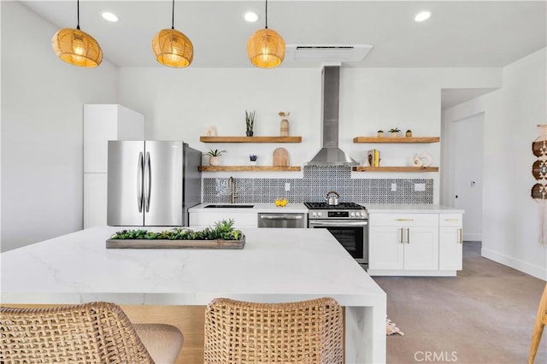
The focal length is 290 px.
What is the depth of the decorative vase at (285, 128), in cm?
419.5
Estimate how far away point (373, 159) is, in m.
4.191
